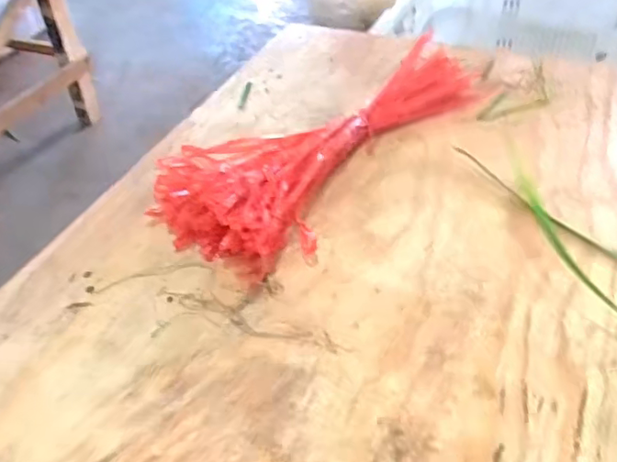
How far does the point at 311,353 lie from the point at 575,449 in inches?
6.30

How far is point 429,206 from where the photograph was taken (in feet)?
1.576

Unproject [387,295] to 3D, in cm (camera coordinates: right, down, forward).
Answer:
(5.5, 4.6, 41.4)

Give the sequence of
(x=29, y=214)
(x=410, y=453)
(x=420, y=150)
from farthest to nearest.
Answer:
1. (x=29, y=214)
2. (x=420, y=150)
3. (x=410, y=453)

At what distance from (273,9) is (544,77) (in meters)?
1.547

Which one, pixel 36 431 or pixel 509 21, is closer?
pixel 36 431

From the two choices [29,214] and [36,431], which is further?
[29,214]

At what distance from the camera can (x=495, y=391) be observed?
1.162ft

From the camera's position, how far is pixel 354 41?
0.717 metres

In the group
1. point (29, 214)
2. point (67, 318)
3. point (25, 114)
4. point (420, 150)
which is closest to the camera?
point (67, 318)

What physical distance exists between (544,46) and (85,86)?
1075 millimetres

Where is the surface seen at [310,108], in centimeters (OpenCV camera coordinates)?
(0.2, -12.7, 60.2)

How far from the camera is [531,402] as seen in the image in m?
0.349

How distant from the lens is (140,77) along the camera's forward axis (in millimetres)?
1772

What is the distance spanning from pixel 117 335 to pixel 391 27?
2.345 feet

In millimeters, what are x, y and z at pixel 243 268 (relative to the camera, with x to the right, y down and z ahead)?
(-49, 28, 433)

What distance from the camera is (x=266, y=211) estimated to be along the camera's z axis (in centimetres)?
42.7

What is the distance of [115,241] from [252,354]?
0.170 m

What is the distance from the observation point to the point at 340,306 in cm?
40.8

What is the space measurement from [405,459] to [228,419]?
0.105 metres

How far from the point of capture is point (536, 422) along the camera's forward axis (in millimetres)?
340

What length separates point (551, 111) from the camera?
56.9 cm

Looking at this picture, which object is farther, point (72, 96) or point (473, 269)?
point (72, 96)
